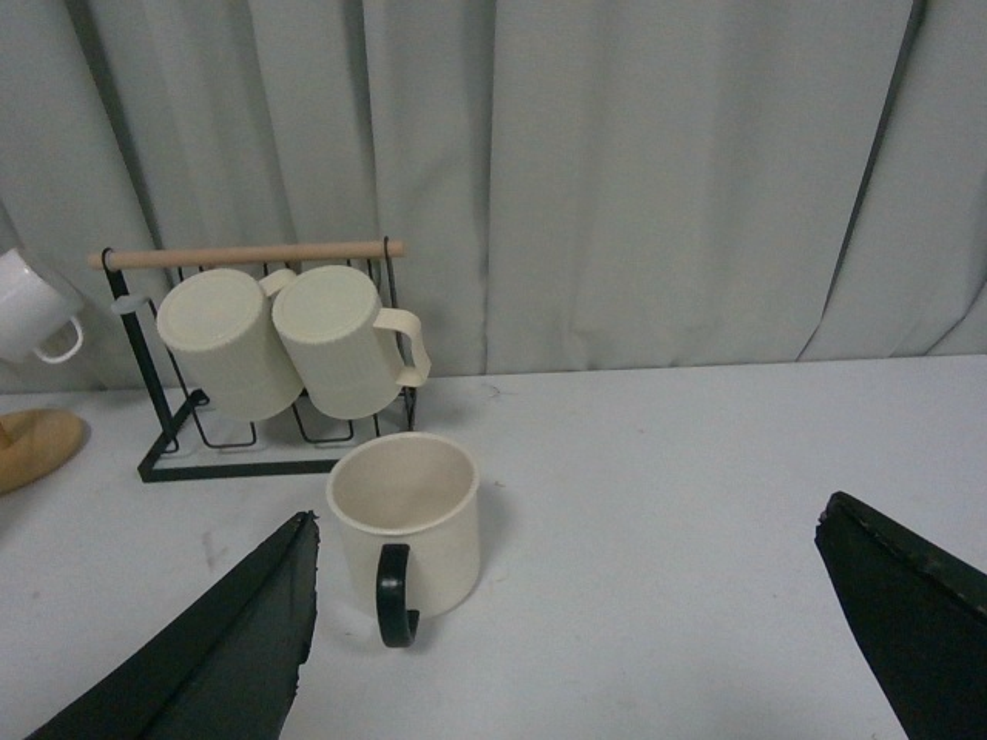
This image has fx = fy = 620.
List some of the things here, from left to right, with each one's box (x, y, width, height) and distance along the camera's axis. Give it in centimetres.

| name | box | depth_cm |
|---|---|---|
| white mug | [0, 250, 83, 114] | 47.1 |
| black metal mug rack | [89, 237, 327, 246] | 48.2 |
| white mug | [157, 268, 145, 153] | 41.9 |
| white mug | [273, 265, 157, 154] | 42.3 |
| white mug | [327, 432, 153, 216] | 45.3 |

